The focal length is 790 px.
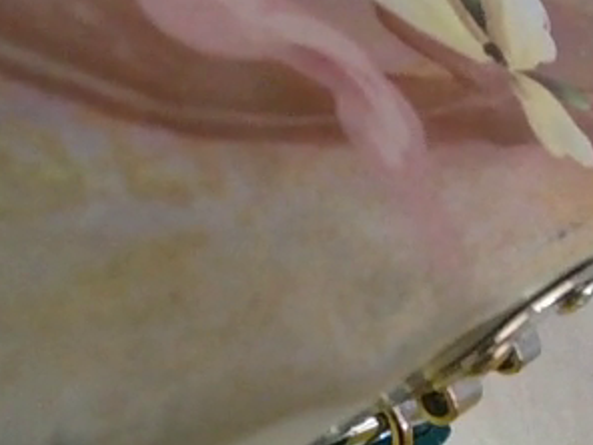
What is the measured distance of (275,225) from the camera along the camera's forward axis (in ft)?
0.204

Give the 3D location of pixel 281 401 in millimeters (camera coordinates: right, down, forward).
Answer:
(-1, 14, 62)

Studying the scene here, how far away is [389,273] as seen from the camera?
0.220 feet

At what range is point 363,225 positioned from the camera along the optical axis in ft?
0.218

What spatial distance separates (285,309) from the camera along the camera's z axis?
62mm

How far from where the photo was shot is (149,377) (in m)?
0.057

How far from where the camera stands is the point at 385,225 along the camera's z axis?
68mm

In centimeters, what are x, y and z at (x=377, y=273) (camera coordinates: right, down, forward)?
(0.7, 0.4, 6.6)

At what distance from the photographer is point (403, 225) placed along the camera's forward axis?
0.069m

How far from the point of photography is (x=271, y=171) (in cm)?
6.3

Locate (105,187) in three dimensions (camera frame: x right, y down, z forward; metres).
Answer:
(-0.013, -0.002, 0.056)

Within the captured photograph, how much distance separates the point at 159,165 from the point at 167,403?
0.017 metres

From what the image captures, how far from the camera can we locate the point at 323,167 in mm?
66
